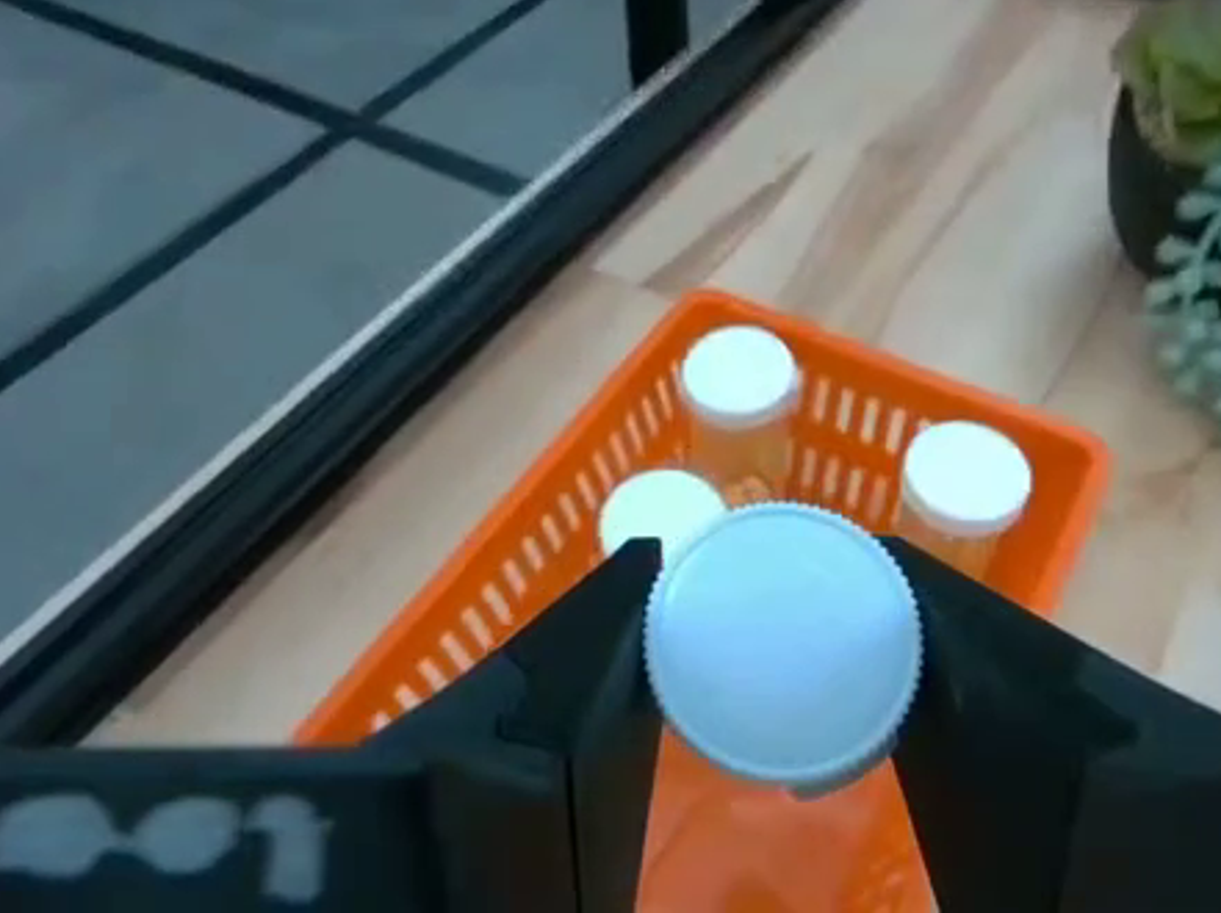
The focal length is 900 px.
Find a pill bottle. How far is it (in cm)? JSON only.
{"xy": [782, 643], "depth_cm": 8.4}
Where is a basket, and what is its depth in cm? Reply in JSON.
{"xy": [527, 560], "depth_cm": 20.4}
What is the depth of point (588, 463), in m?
0.214
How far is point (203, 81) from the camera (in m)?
1.973
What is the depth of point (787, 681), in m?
0.083
